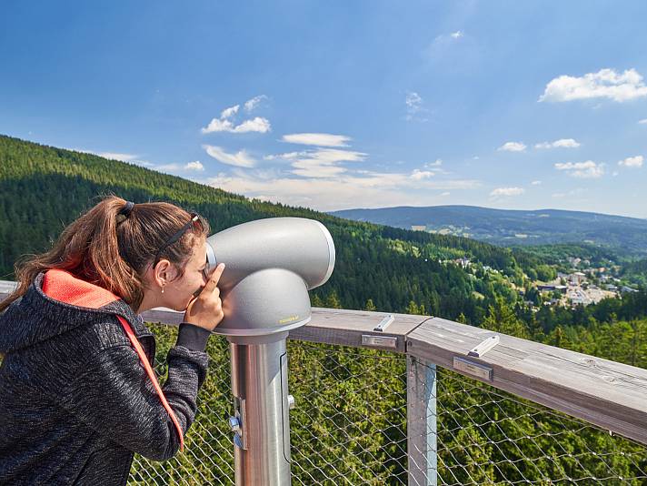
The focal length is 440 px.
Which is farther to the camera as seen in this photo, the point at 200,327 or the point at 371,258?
the point at 371,258

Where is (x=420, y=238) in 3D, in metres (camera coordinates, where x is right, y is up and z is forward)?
(17.48, 0.72, 79.12)

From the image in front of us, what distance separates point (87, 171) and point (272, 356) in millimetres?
85295

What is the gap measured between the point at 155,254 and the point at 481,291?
227ft

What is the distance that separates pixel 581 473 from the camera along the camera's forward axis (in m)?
15.5

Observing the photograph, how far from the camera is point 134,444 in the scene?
0.85 m

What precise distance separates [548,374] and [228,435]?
3.40 ft

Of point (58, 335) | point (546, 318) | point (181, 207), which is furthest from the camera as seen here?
point (546, 318)

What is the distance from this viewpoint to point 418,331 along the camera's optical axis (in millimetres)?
1064

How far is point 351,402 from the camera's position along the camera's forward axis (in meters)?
2.83

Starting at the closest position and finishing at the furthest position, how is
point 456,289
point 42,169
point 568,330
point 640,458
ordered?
point 640,458
point 568,330
point 456,289
point 42,169

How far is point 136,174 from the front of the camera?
250ft

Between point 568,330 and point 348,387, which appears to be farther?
point 568,330

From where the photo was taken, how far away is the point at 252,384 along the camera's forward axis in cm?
103

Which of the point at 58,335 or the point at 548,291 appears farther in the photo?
the point at 548,291

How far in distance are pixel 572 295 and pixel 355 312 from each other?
8378 centimetres

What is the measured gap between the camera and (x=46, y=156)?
79.0m

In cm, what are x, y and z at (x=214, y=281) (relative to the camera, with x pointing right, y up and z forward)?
(-23, -8, 94)

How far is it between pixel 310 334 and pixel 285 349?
6.7 inches

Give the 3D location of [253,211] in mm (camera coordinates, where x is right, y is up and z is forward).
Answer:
(-10388, 4686, 66384)

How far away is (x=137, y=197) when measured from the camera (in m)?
65.8

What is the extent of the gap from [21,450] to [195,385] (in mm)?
354

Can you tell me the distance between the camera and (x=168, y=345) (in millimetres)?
2716
